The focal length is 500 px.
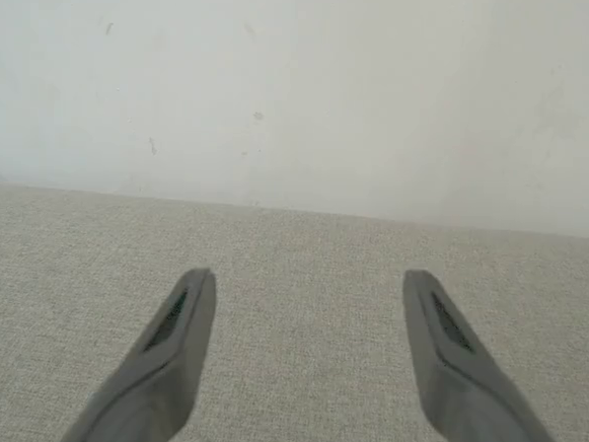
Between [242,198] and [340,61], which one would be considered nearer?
[340,61]

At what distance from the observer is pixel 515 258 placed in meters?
0.41

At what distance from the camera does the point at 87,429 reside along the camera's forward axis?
7.2 cm

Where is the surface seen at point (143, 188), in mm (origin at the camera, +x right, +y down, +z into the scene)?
(-185, -40, 613)

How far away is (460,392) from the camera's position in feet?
0.26

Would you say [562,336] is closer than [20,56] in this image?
Yes

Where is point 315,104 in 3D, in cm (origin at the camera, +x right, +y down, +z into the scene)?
(2.1, -12.2, 52.7)

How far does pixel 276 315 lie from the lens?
32.3 cm

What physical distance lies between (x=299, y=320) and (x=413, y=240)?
14.6 centimetres

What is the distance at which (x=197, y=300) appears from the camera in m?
0.10

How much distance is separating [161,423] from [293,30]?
0.46 m

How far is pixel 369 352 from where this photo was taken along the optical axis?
0.30m

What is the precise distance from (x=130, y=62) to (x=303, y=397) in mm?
408

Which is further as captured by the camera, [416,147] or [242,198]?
[242,198]

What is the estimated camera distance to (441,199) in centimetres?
57.0

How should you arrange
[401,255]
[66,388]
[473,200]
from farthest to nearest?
1. [473,200]
2. [401,255]
3. [66,388]

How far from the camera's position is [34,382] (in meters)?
0.27

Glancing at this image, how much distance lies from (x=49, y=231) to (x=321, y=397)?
261 millimetres

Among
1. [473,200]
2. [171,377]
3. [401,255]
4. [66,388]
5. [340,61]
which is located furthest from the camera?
[473,200]

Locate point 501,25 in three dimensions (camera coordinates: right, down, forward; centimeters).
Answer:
(19.2, -18.2, 45.9)

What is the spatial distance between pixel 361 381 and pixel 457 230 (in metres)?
0.21

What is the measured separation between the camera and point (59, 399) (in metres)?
0.26

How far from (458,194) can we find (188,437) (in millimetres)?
419
